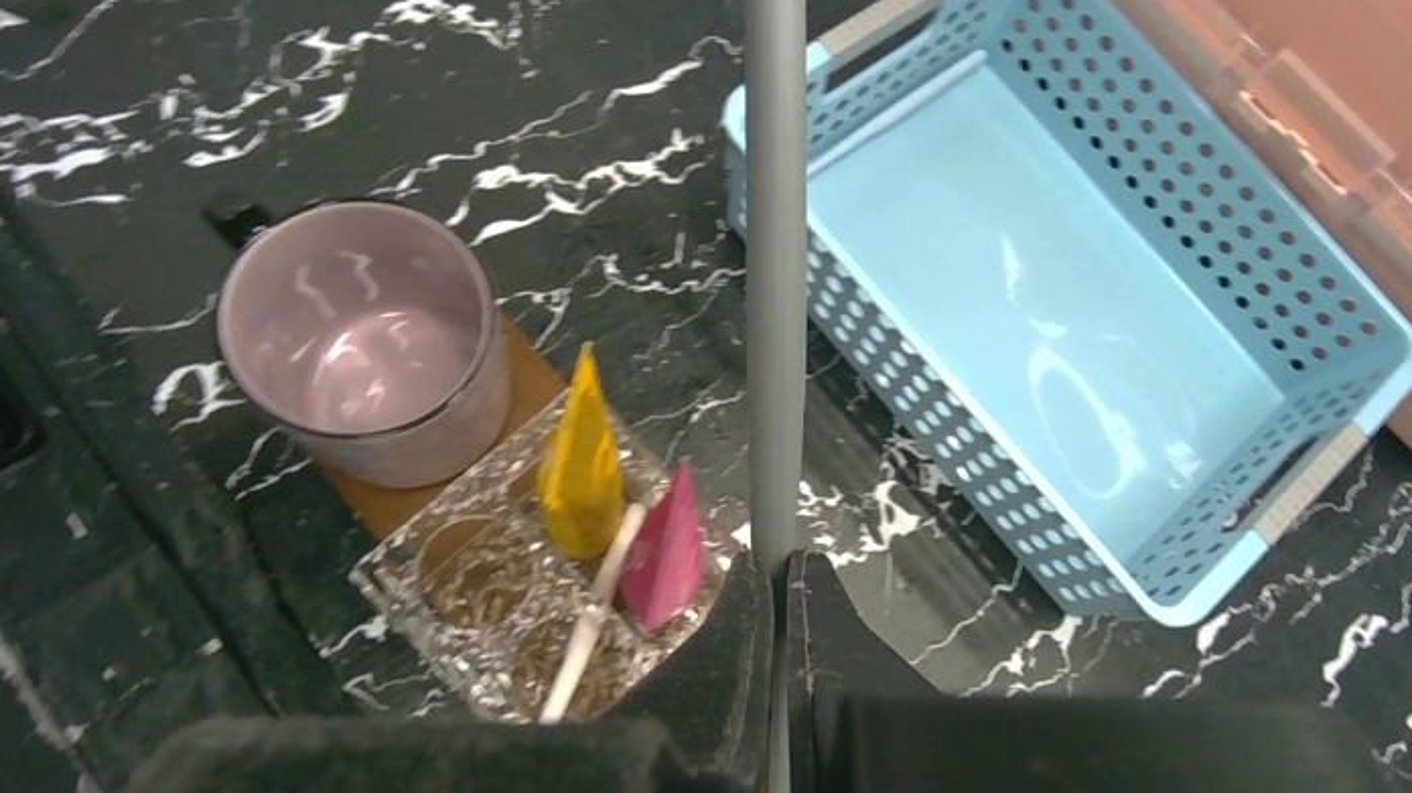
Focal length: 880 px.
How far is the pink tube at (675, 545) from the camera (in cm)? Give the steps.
Real size ≈ 3.7 cm
Edge pixels: (642, 626), (695, 499)
Size in the image = √((695 - 642)² + (626 - 499)²) = 138 px
Distance = focal length · real size / size in the image = 880 · 3.7 / 138 = 23.6 cm
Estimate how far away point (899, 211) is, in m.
0.474
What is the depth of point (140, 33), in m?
0.424
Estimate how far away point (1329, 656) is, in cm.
45.7
